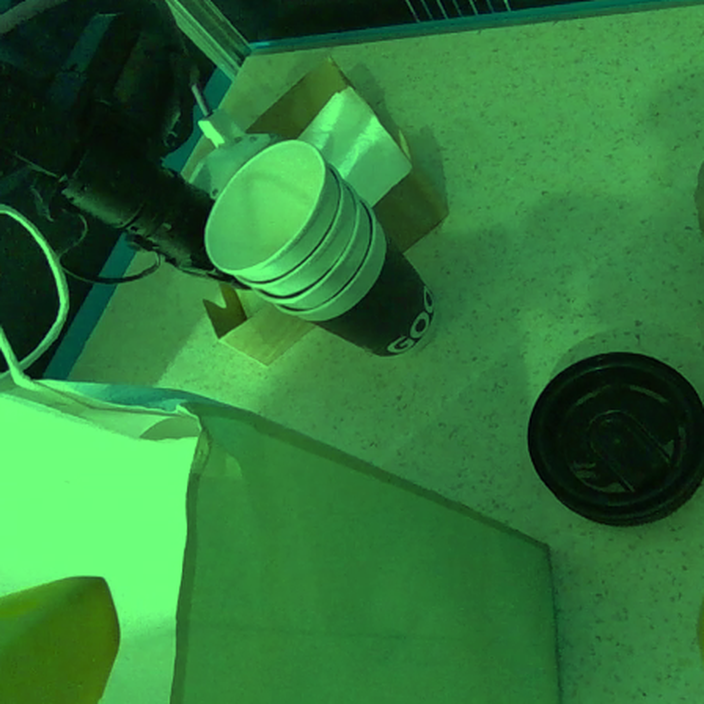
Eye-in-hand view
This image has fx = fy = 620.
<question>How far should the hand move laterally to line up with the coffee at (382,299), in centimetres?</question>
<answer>1.2 left</answer>
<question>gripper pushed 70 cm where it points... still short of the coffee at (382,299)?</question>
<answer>no</answer>
